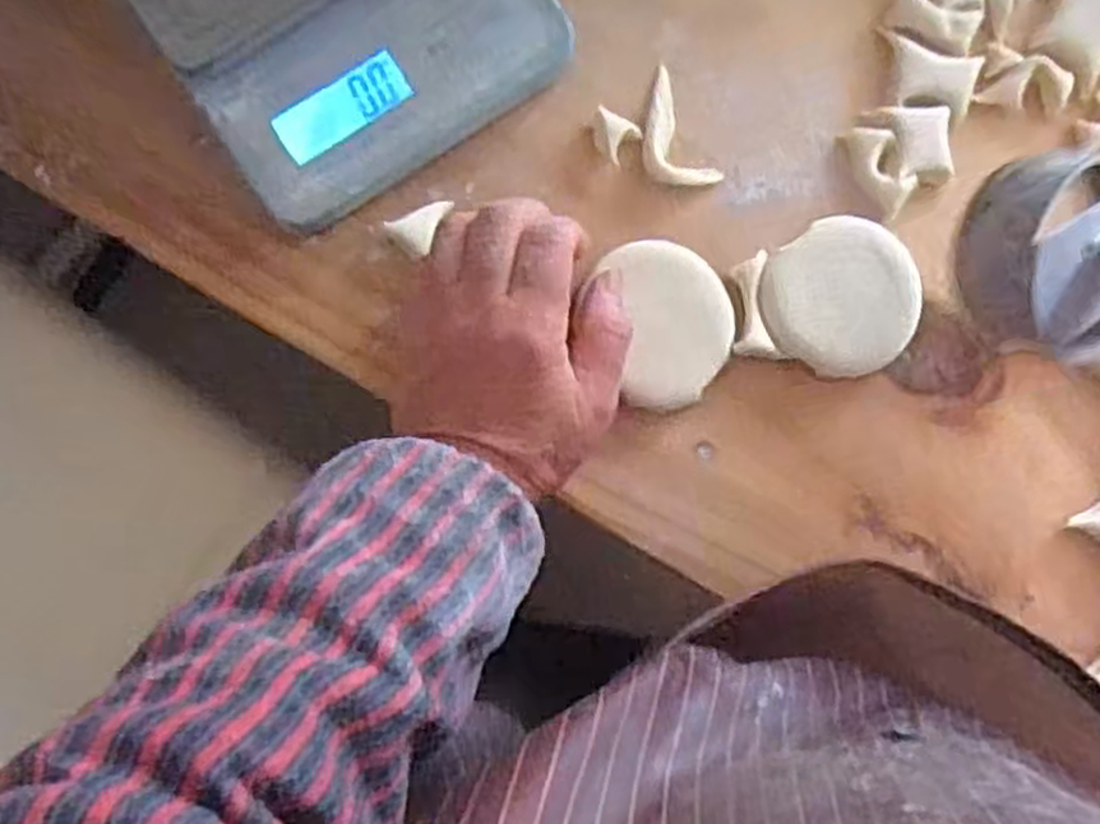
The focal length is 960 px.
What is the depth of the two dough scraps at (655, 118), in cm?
45.0
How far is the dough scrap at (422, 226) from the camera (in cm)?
43.8
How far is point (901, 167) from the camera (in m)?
0.45
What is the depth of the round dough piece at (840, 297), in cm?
44.8
